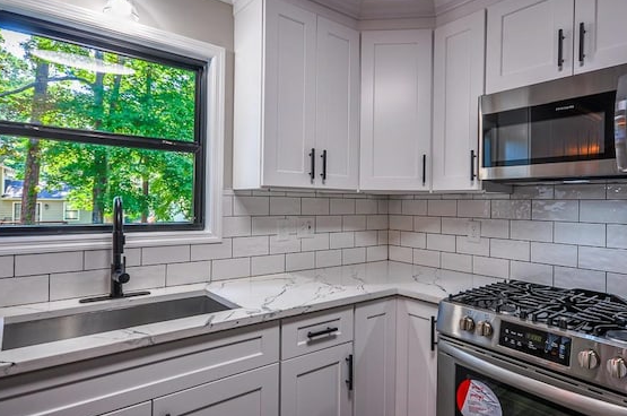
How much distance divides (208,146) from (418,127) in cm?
113

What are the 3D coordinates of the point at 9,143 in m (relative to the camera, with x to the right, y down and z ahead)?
(-1.21, -0.26, 1.64)

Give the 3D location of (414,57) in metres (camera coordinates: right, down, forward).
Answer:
(0.56, -0.83, 2.18)

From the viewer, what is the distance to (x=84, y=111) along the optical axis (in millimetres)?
1788

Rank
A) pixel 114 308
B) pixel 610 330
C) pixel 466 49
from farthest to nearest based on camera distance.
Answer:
pixel 466 49, pixel 114 308, pixel 610 330

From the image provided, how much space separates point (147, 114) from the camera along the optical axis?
6.42ft

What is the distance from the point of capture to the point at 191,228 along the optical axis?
2061 millimetres

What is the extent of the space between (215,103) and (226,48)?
0.31 metres

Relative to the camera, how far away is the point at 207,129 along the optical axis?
209cm

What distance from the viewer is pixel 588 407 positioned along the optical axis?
1213mm

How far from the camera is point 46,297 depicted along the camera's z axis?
1660 mm

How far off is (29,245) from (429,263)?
211cm

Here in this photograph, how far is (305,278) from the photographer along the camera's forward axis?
7.15ft

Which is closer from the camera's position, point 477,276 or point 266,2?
point 266,2

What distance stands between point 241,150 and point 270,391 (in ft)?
3.75

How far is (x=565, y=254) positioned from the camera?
1.92 m

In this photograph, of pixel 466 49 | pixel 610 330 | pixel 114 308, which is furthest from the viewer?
pixel 466 49

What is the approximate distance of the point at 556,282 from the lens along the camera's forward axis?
6.43 feet

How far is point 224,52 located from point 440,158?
1.27 m

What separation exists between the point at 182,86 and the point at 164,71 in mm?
106

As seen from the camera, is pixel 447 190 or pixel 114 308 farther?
pixel 447 190

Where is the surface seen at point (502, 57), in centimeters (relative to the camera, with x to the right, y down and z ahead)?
(90, -72, 186)
